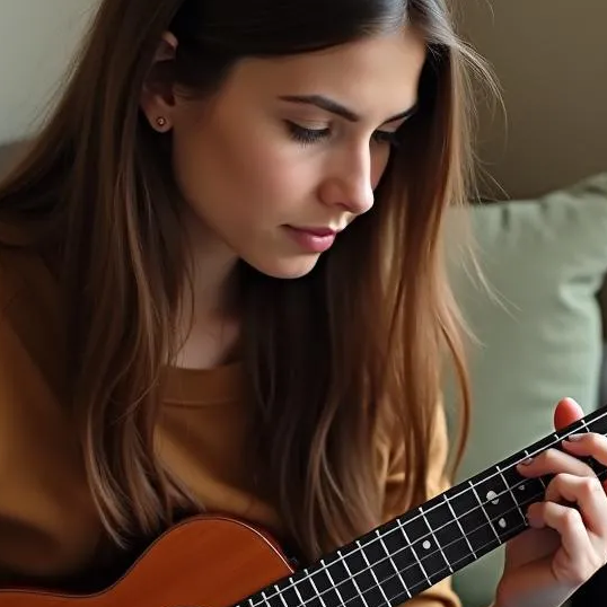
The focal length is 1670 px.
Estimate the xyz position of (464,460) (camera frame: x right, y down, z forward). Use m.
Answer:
(0.17, 0.16, 1.72)

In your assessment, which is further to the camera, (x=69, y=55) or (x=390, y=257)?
(x=69, y=55)

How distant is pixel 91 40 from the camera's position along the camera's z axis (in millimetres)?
1307

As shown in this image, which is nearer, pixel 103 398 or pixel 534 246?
pixel 103 398

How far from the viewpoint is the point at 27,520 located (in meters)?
1.28

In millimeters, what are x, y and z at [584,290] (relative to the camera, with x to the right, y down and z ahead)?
(309, -14, 1835)

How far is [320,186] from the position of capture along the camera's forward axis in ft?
4.10

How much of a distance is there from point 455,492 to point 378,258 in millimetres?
243

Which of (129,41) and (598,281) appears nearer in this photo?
(129,41)

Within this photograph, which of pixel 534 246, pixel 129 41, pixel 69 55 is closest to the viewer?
pixel 129 41

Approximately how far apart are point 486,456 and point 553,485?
52 cm

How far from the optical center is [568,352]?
178 cm

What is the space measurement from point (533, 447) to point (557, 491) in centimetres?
5

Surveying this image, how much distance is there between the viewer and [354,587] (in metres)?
1.28

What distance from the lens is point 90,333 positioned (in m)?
1.29

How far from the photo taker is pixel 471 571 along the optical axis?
1710 mm

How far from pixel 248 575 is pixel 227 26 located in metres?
0.42

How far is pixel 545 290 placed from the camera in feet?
5.90

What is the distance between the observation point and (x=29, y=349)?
1308 mm

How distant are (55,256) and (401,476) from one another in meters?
0.37

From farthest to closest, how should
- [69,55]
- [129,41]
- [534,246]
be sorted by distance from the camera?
1. [69,55]
2. [534,246]
3. [129,41]

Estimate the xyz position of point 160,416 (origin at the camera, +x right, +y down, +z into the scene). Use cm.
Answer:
(-12, 9, 135)

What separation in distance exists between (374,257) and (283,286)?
8 centimetres
